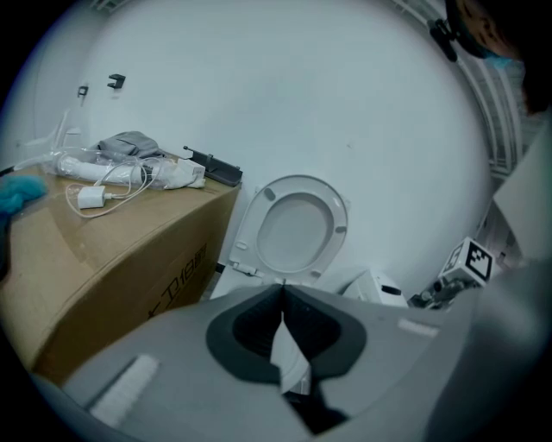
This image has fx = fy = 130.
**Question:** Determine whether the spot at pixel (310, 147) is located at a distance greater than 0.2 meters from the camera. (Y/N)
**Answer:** Y

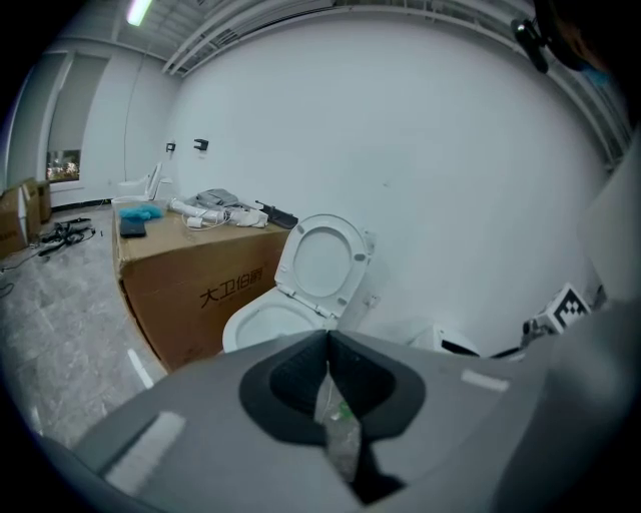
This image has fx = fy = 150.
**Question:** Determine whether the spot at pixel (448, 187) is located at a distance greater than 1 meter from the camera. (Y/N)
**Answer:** N

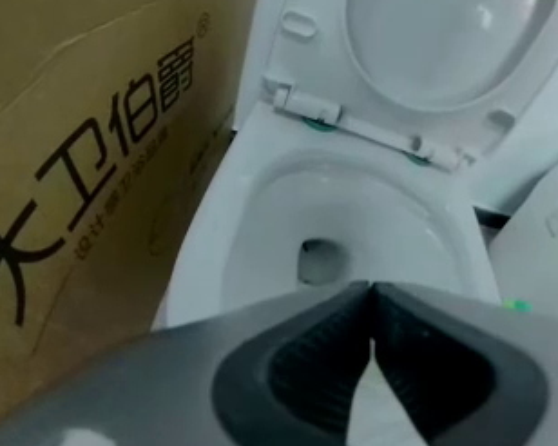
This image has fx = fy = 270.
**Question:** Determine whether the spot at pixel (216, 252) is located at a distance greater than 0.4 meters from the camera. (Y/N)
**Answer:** N

